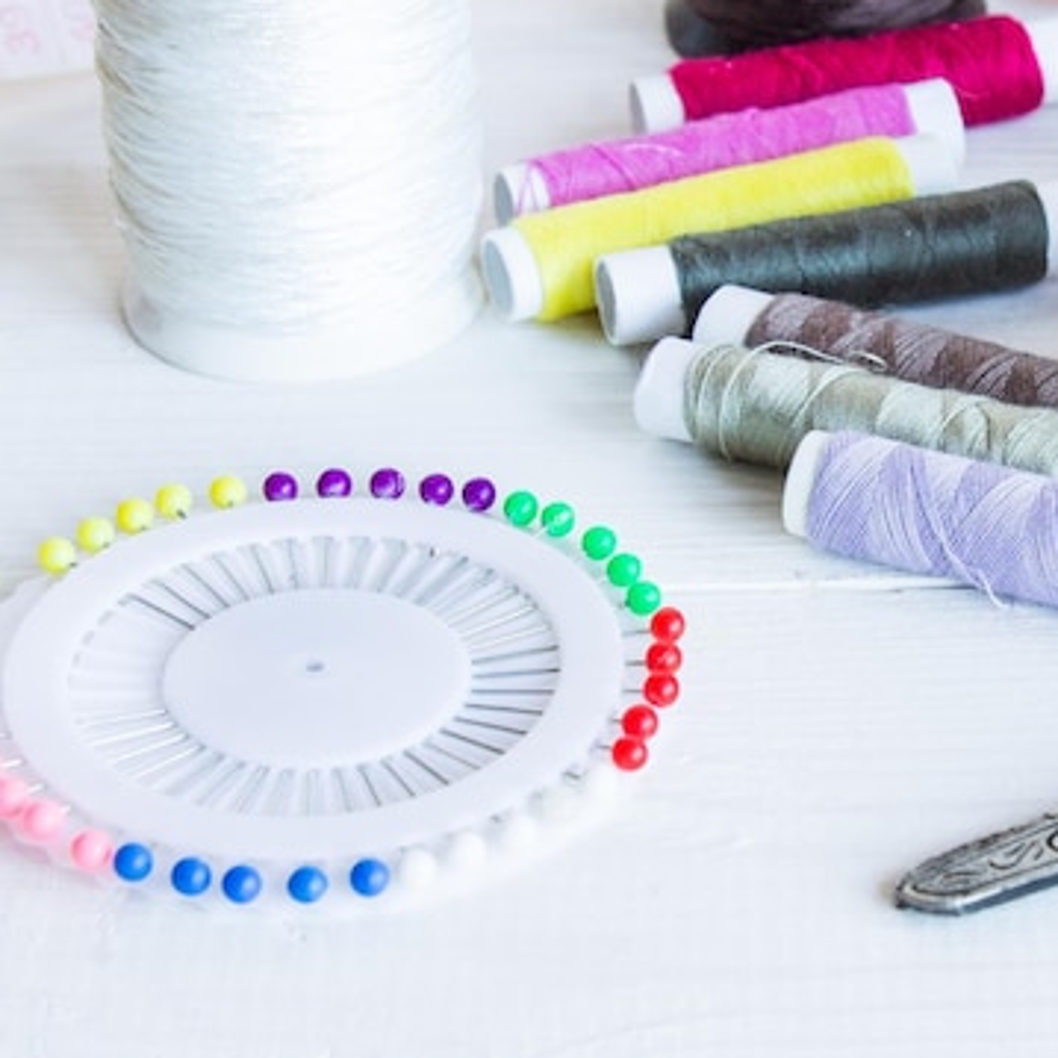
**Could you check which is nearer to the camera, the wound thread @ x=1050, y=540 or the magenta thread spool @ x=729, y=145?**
Looks like the wound thread.

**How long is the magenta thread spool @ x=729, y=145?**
I make the magenta thread spool @ x=729, y=145 about 6.6 cm.

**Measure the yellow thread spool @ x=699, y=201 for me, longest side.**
6.5 cm or so.

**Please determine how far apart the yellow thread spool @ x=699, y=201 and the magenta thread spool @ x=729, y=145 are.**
Close to 2.0 cm.

